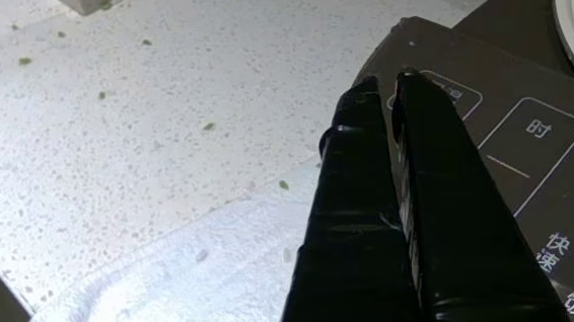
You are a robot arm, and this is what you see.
> Tell me the distance from the viewpoint to the point at (288, 142).
I'd say 441mm.
> Tell me the distance from the viewpoint to the point at (567, 98).
I'd say 164mm.
> Tell me the distance from the viewpoint to the point at (229, 197).
I'd say 414mm.
> Tell me the distance from the viewpoint to the point at (276, 76).
I'd say 495mm.
> Tell me the distance from the viewpoint to the point at (562, 110).
I'd say 162mm.
> Tell me the distance from the viewpoint to the point at (181, 217).
I'd say 407mm.
> dist the point at (288, 142) to the point at (567, 98)?
Close to 286mm.
